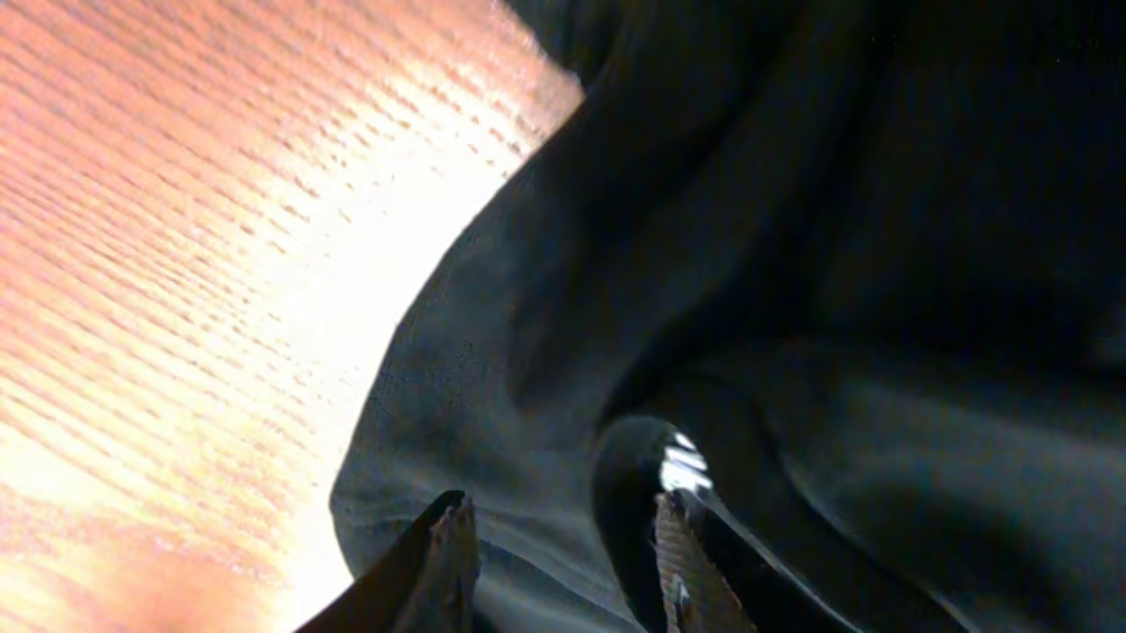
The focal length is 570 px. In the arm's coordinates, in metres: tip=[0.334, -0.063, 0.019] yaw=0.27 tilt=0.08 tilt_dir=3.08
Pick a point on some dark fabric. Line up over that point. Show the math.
Dark fabric: pixel (827, 173)
Spot straight below the gripper: (570, 455)
Offset right in the picture: about 0.040 m
Offset up in the picture: about 0.054 m
Picture right, in the arm's axes = (cos(yaw), sin(yaw)) = (cos(0.27), sin(0.27)) = (0.964, 0.267)
Picture up, in the arm's axes = (-sin(yaw), cos(yaw)) = (-0.267, 0.964)
Move = offset right * picture right + offset up * picture up = 0.040 * (0.964, 0.267) + 0.054 * (-0.267, 0.964) = (0.024, 0.063) m
Target = tip + move = (0.334, -0.063) + (0.024, 0.063) = (0.358, 0.000) m
Distance to move = sqrt(0.024^2 + 0.063^2) = 0.067 m
Lined up already (within 0.02 m)? 0.067 >= 0.02, so no
